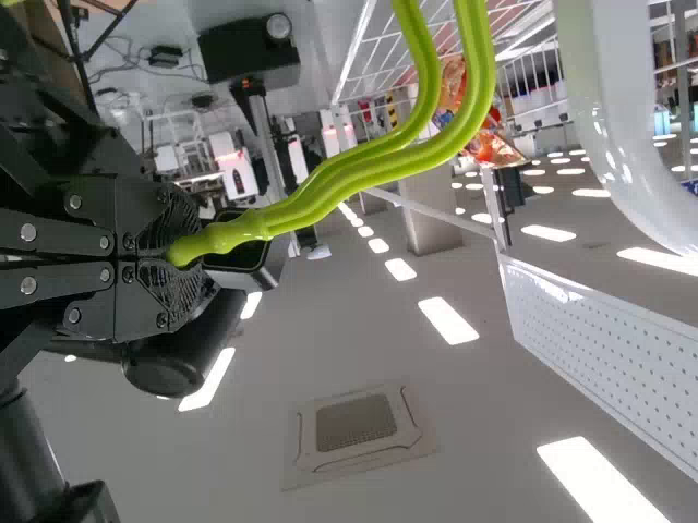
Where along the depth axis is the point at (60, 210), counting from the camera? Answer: 12.4 centimeters from the camera.
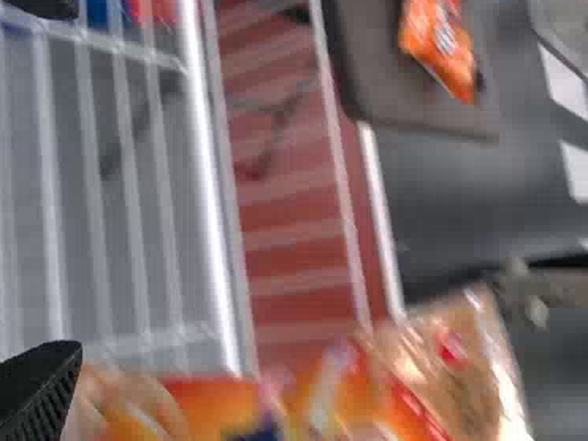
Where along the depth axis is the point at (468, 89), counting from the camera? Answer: 121.8 centimeters from the camera.
